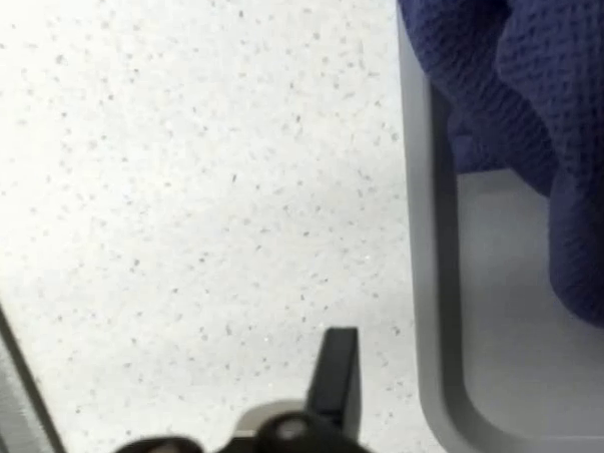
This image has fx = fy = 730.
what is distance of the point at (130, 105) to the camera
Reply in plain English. It's roughly 33.3 centimeters from the lens.
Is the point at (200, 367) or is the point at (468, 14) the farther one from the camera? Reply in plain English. Farther: the point at (200, 367)
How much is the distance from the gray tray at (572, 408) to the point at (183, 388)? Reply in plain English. The distance is about 19.2 centimeters.
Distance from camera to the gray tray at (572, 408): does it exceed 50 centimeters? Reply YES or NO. NO
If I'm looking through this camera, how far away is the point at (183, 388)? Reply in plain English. 37.4 centimeters from the camera.
